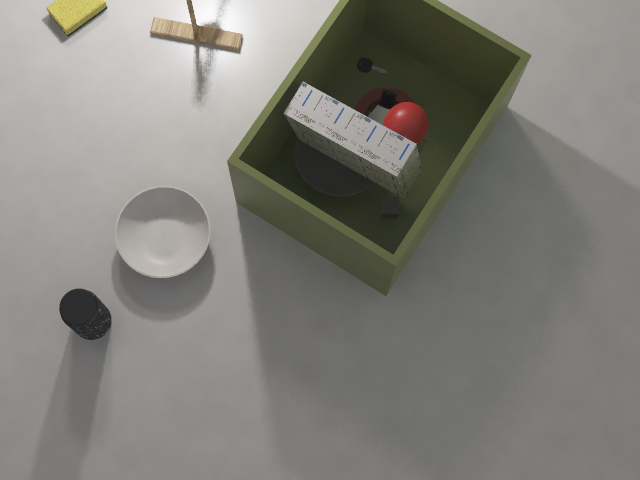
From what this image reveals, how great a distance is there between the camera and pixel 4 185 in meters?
1.915

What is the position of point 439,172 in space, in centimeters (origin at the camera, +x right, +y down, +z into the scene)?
(20.4, -11.5, 192.6)

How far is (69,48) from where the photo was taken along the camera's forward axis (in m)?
1.979

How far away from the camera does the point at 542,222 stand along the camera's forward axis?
6.263 feet

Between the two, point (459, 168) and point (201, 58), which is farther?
point (201, 58)

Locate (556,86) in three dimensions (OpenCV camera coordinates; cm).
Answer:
(41.4, -26.8, 197.1)

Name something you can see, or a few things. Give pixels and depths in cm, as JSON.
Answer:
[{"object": "sponge", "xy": [75, 13], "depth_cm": 196.8}, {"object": "key", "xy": [368, 66], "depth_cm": 197.0}]

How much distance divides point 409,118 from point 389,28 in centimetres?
23.9

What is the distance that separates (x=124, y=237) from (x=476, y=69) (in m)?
0.648

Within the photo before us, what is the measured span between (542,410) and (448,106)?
21.34 inches

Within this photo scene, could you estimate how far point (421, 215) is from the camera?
168.1 cm

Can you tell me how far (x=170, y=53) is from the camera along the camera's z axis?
1.979 meters

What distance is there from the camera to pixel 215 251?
6.201ft

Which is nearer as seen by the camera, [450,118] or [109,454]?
[109,454]

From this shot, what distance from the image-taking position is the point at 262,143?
1786mm

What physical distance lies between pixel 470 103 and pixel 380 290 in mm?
372

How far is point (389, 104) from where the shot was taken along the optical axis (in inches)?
74.53
